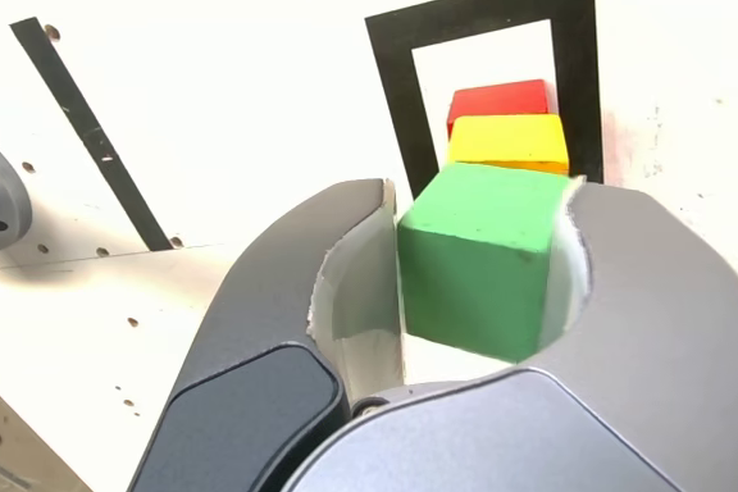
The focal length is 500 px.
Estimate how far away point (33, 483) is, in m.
2.46
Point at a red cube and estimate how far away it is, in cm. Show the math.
Pixel: (525, 96)
Edges: (448, 115), (545, 91)
Size in the image = √((545 − 448)² + (115 − 91)²) = 100 px
True size ≈ 4.4 cm
Depth = focal length × true size ÷ size in the image = 500 × 4.4 ÷ 100 = 22.0 cm
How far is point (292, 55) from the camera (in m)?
0.24
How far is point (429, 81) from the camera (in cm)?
23.7
